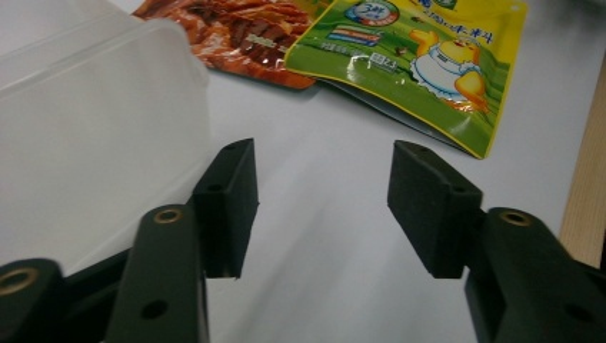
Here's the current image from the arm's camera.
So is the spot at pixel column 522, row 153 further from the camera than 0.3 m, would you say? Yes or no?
no
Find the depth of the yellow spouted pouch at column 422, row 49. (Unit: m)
0.213 m
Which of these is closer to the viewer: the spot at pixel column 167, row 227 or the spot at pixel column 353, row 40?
the spot at pixel column 167, row 227
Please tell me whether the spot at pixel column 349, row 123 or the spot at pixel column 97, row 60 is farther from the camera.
the spot at pixel column 349, row 123
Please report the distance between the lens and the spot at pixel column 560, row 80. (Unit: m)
0.241 m
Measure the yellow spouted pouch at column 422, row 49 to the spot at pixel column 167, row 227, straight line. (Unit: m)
0.207 m
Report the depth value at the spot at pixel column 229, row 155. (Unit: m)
0.098 m
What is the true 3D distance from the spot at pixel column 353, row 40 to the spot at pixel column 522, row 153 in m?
0.133 m
